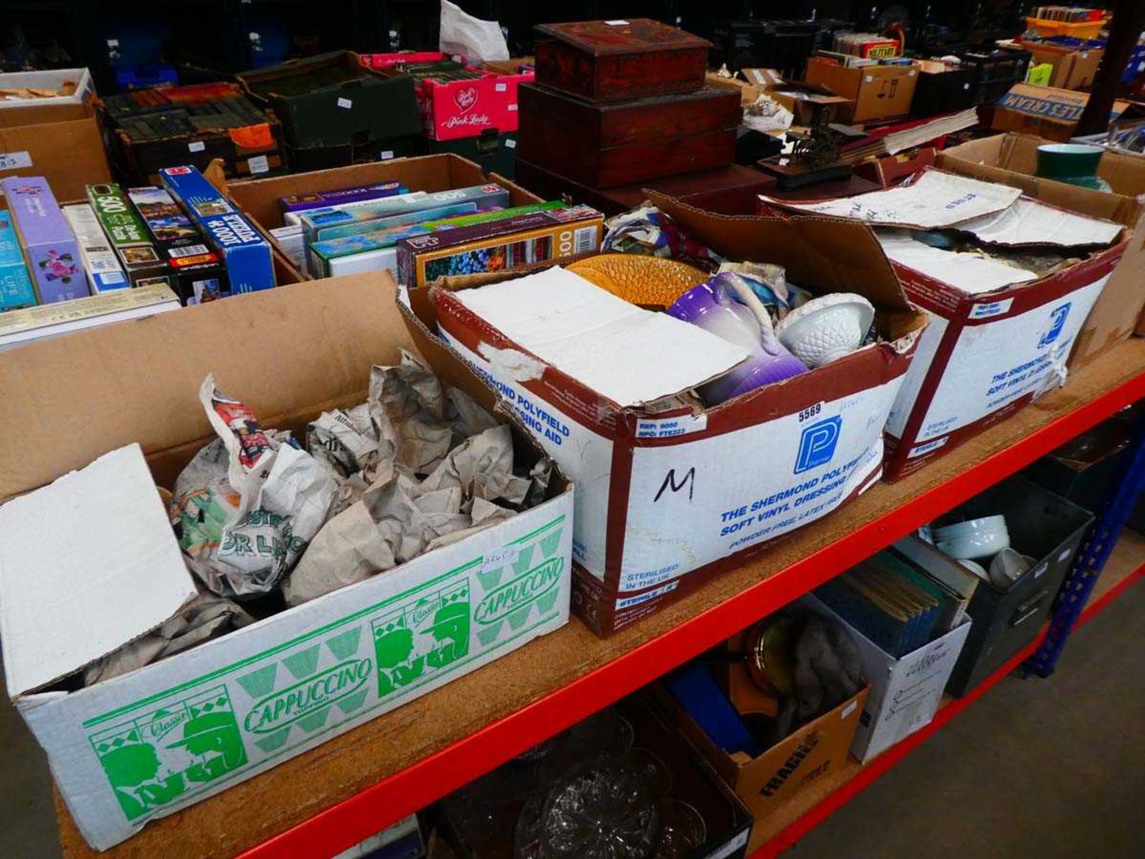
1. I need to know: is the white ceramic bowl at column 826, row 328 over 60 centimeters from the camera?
Yep
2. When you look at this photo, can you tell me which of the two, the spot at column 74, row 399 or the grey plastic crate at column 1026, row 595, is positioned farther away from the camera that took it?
It would be the grey plastic crate at column 1026, row 595.
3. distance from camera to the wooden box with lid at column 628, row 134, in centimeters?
About 157.1 centimeters.
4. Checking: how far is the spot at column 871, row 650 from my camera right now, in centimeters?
145.3 centimeters.
